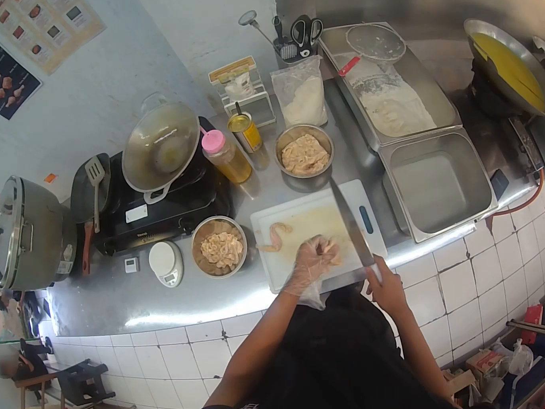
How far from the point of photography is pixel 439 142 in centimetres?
59.6

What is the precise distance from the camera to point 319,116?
717mm

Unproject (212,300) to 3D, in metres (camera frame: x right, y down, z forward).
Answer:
(-0.190, 0.296, 0.705)

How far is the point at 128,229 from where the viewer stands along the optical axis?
0.768 metres

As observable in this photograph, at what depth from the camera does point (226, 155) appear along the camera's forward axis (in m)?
0.607

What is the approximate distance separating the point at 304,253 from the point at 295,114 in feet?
1.367

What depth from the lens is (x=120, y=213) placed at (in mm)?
740

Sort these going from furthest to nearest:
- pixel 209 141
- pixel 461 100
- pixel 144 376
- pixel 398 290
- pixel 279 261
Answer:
pixel 144 376 → pixel 461 100 → pixel 279 261 → pixel 209 141 → pixel 398 290

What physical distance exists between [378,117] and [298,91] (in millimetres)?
294

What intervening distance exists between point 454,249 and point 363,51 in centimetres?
136.5

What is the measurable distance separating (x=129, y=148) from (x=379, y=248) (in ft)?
2.636

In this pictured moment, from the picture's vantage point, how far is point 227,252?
2.269ft

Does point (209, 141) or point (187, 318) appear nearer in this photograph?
point (209, 141)

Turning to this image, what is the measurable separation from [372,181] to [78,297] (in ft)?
4.437

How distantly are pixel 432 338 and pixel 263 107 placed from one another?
1.674 m

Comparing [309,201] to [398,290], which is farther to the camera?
[309,201]

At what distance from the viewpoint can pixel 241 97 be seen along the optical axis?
2.204 feet

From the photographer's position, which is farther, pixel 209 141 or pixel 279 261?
pixel 279 261

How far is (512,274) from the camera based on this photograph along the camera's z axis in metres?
1.093

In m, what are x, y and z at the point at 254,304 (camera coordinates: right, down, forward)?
(-0.057, 0.307, 0.709)

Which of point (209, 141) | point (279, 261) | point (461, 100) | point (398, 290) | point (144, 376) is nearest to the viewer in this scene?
point (398, 290)

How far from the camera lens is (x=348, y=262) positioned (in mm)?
703

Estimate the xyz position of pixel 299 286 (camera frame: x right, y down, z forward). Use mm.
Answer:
(56, 175, 498)
